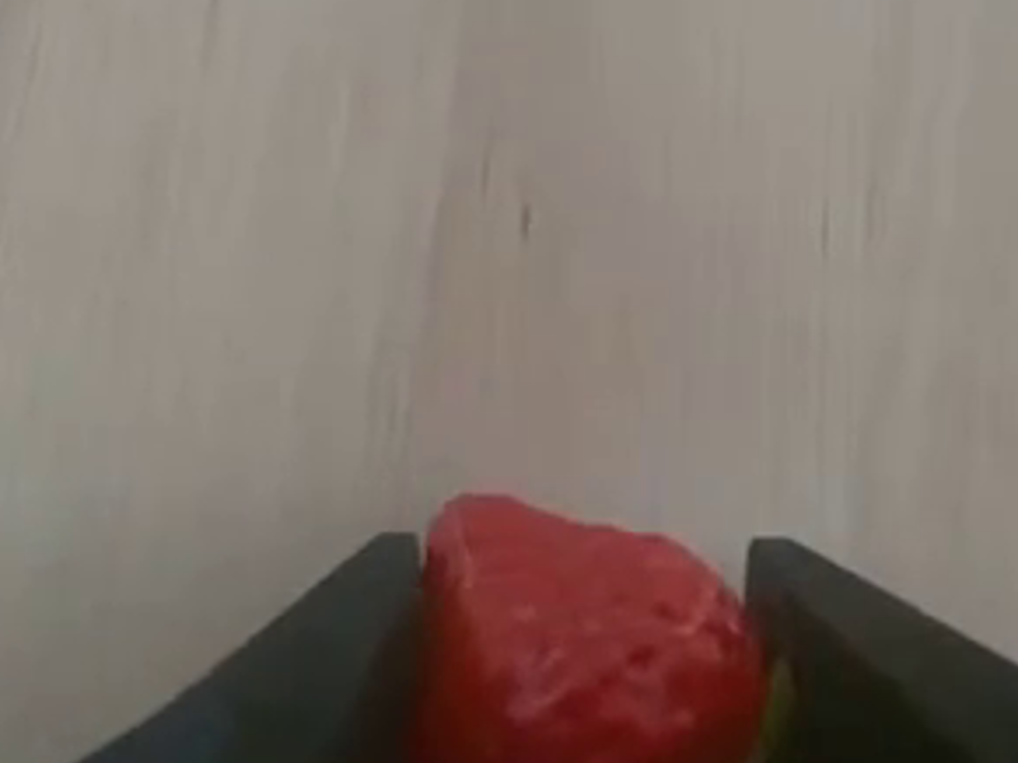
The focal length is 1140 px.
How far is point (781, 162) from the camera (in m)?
0.13
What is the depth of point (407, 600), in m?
0.10
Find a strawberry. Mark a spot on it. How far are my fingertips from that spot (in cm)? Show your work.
Where the fingertips would meet: pixel (580, 620), depth ~ 10.9 cm
Strawberry: pixel (592, 698), depth ~ 9.2 cm
Ahead = object depth - fingertip depth = 9.2 - 10.9 = -1.7 cm
Right of the fingertips ~ -0.1 cm
Down from the fingertips ~ 0.3 cm
Distance = sqrt(ahead**2 + right**2 + down**2) = sqrt((-1.7)**2 + (-0.1)**2 + 0.3**2) = 1.7 cm
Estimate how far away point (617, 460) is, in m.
0.12
